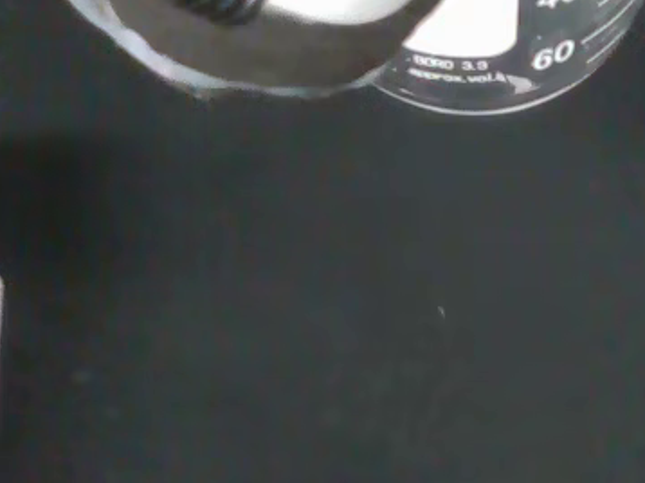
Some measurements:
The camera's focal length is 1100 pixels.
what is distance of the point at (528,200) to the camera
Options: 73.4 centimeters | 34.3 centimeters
34.3 centimeters
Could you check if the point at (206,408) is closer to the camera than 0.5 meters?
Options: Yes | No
Yes
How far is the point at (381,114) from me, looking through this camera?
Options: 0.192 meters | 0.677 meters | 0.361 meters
0.361 meters
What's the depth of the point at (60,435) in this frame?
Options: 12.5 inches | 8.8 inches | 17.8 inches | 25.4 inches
12.5 inches
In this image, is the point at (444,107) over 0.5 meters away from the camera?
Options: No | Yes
No
